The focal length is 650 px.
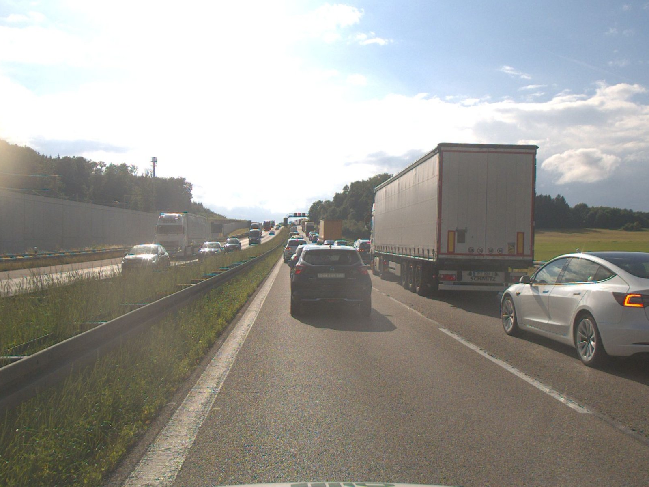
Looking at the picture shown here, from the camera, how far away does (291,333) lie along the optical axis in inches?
441

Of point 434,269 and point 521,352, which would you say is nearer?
point 521,352

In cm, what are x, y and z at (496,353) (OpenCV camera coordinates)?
(244, 149, 936)

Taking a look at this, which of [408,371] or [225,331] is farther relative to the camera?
[225,331]

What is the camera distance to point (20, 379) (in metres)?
4.16

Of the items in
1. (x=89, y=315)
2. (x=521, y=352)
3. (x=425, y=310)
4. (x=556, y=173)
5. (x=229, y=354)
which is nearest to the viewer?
(x=89, y=315)

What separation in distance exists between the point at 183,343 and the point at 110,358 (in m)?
2.17

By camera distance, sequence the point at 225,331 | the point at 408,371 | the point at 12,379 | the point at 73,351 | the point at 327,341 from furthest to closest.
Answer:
1. the point at 225,331
2. the point at 327,341
3. the point at 408,371
4. the point at 73,351
5. the point at 12,379

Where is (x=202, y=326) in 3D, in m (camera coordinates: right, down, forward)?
(-1.89, 1.23, 10.09)

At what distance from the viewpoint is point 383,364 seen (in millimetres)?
8406

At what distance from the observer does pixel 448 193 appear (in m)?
17.2

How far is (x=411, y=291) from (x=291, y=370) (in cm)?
1364

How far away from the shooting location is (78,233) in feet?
243

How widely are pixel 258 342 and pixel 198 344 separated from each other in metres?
1.27

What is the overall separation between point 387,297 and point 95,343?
43.9ft

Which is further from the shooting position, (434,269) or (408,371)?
(434,269)

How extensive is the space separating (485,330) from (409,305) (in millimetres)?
4430

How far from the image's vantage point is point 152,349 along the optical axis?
20.9 ft

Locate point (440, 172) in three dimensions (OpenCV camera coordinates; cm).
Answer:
(298, -174, 1694)

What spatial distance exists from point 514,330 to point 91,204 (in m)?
75.0

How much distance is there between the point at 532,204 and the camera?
56.9ft

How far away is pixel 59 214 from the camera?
68.3m

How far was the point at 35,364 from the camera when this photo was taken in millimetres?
4367
